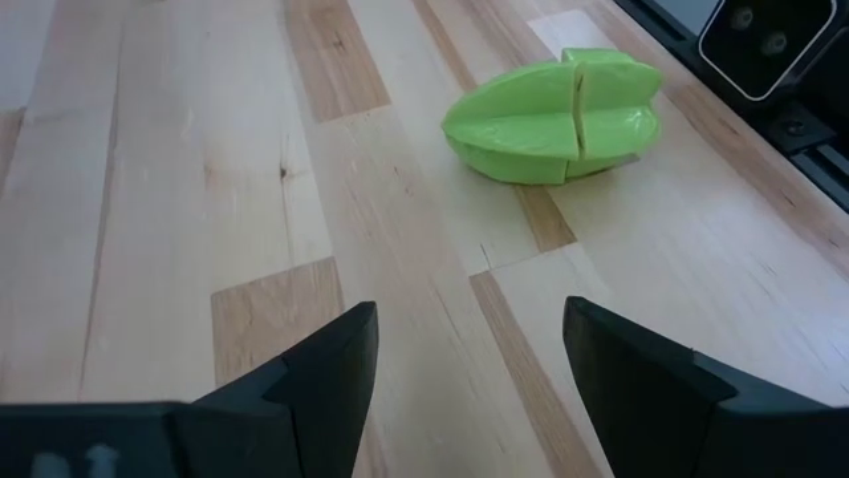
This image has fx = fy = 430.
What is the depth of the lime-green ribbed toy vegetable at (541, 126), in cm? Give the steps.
Physical size ≈ 7.6 cm
Opposite edges: (463, 158), (661, 78)
Size in the image = sqrt((661 - 463)^2 + (158 - 78)^2) = 214 px
Distance = focal length * physical size / size in the image = 430 * 7.6 / 214 = 15.3 cm
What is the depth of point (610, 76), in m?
0.15
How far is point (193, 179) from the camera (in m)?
0.19
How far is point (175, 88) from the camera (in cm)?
22.6
